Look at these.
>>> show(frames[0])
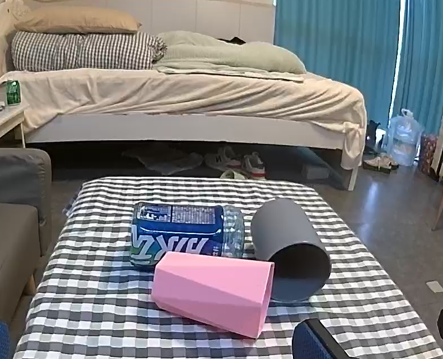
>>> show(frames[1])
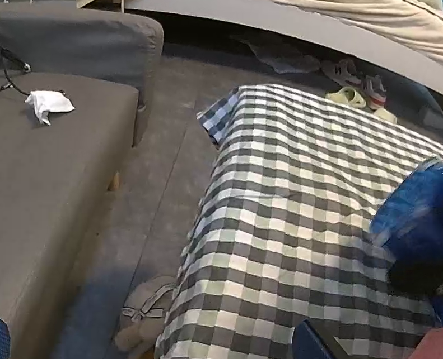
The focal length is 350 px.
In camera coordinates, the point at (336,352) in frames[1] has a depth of 9 centimetres.
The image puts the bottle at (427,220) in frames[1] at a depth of 16 centimetres.
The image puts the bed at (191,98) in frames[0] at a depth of 165 centimetres.
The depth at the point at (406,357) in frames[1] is 17 centimetres.
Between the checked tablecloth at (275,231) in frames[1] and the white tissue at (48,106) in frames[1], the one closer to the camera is the checked tablecloth.
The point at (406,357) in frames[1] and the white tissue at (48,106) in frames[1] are 63 centimetres apart.
